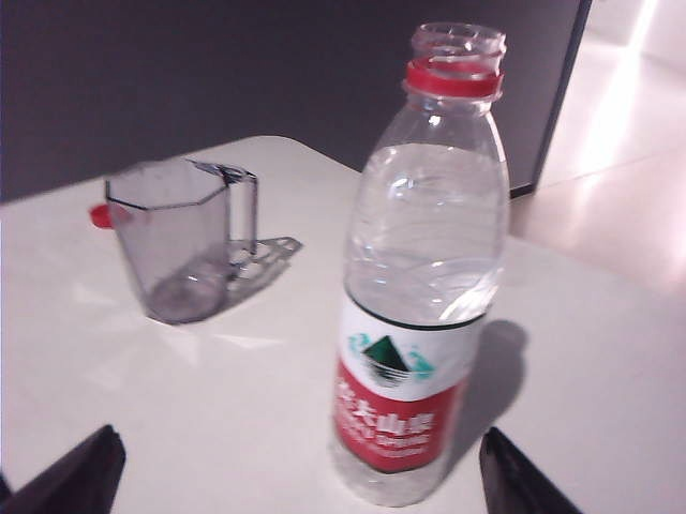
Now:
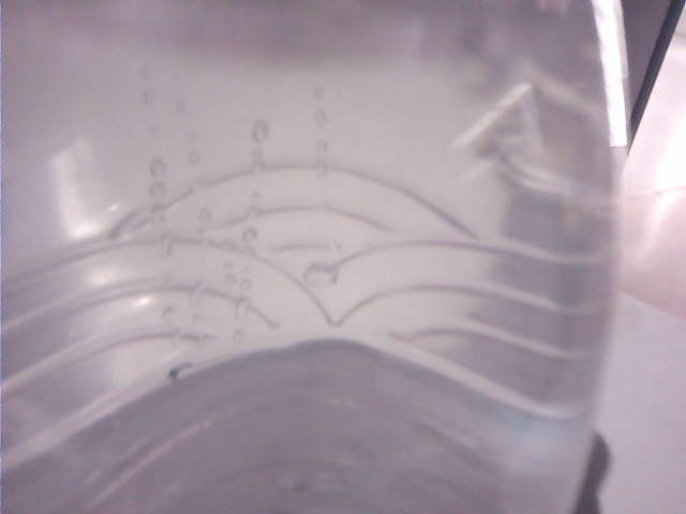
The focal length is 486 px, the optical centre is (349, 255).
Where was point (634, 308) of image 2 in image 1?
[551, 258]
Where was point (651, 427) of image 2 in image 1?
[562, 323]
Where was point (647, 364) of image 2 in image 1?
[560, 289]
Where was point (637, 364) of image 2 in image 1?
[553, 290]
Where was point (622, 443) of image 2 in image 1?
[545, 332]
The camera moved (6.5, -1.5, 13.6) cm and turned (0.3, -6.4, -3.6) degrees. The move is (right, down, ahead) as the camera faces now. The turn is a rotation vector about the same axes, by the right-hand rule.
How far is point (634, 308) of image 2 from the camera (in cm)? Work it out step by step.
Match in image 1: (551, 258)
Lens distortion: small
Corrected for the turn = (551, 258) rotated by (-0.3, 6.4, 3.6) degrees = (617, 276)
Parallax in y = 276 - 308 = -32 px
Pixels from centre = 276 - 255 = 21 px
Depth = (focal length * move down - pixels from centre * move ahead) / parallax = (486 * (-1.5) - 21 * 13.6) / (-32) = (-729 - 285.6) / (-32) = -1014.6 / (-32) = 31.7 cm
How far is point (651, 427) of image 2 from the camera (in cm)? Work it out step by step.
Match in image 1: (562, 323)
Lens distortion: small
Corrected for the turn = (562, 323) rotated by (-0.3, 6.4, 3.6) degrees = (625, 345)
Parallax in y = 345 - 427 = -82 px
Pixels from centre = 345 - 255 = 90 px
Depth = (focal length * move down - pixels from centre * move ahead) / parallax = (486 * (-1.5) - 90 * 13.6) / (-82) = (-729 - 1224) / (-82) = -1953 / (-82) = 23.8 cm
